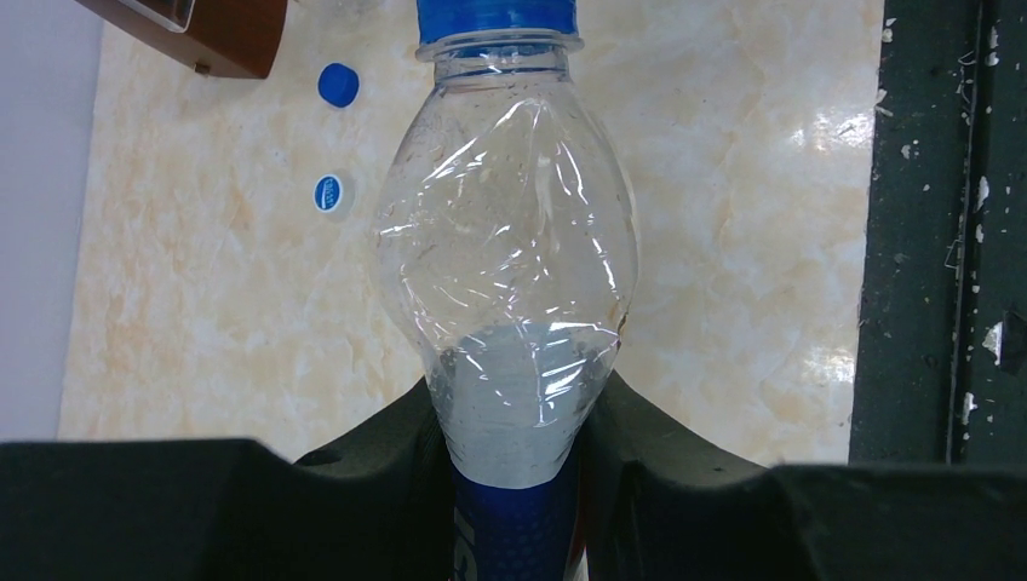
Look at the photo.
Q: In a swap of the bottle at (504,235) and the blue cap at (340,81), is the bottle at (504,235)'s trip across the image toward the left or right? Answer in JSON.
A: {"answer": "left"}
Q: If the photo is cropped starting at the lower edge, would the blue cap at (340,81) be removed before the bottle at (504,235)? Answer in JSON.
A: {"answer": "no"}
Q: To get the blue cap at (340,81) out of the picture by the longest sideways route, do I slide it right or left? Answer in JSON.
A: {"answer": "right"}
